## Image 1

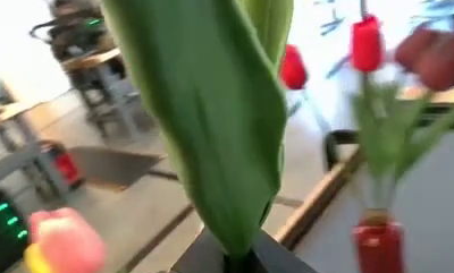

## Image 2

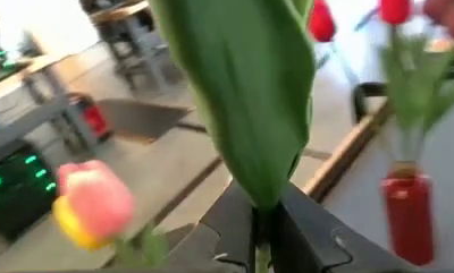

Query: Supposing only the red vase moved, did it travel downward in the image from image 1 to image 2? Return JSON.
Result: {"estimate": "no"}
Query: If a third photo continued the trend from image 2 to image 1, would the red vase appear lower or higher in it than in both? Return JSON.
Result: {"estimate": "lower"}
